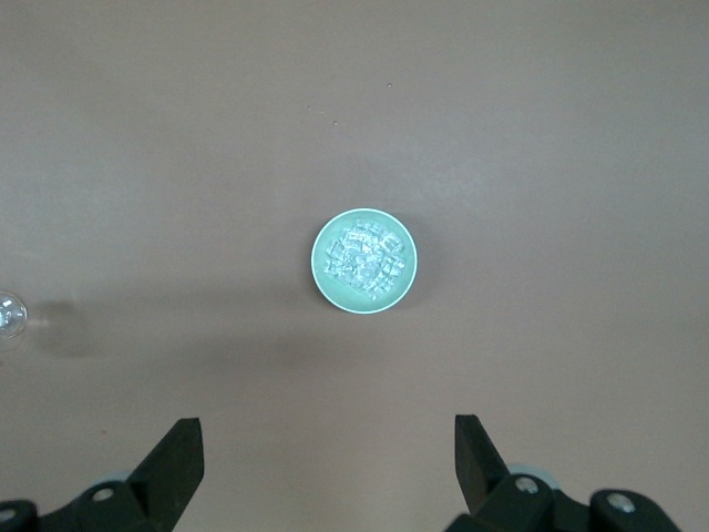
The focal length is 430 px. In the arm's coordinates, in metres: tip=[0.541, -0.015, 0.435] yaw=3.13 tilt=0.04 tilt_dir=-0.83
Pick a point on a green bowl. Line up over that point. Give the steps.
Green bowl: at (338, 293)
Spot straight below the gripper: (354, 285)
Error right in the image ≈ -0.022 m
Error up in the image ≈ -0.009 m
Image right, in the arm's axes = (cos(yaw), sin(yaw)) = (cos(3.13), sin(3.13)) = (-1.000, 0.012)
Image up, in the arm's axes = (-sin(yaw), cos(yaw)) = (-0.012, -1.000)
Move = error right × image right + error up × image up = -0.022 × (-1.000, 0.012) + (-0.009) × (-0.012, -1.000) = (0.022, 0.009) m
New position = tip + move = (0.541, -0.015) + (0.022, 0.009) = (0.563, -0.006) m
Length of the move = √(0.022² + 0.009²) = 0.024 m
Already lined up (within 0.02 m)? 0.024 ≥ 0.02, so no
